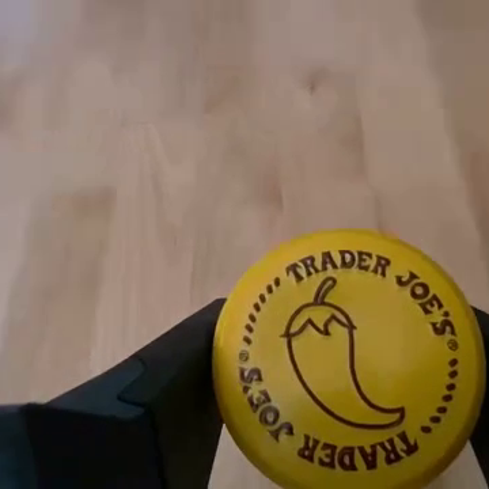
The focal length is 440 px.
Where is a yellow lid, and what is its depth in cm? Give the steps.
Pixel: (349, 351)
Opposite edges: (213, 359), (482, 359)
Size in pixels = 482 - 213 = 269 px
True size ≈ 4.6 cm
Distance from the camera = focal length * true size / size in pixels = 440 * 4.6 / 269 = 7.5 cm
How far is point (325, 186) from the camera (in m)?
0.23
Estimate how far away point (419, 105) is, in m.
0.25
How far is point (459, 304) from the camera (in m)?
0.08
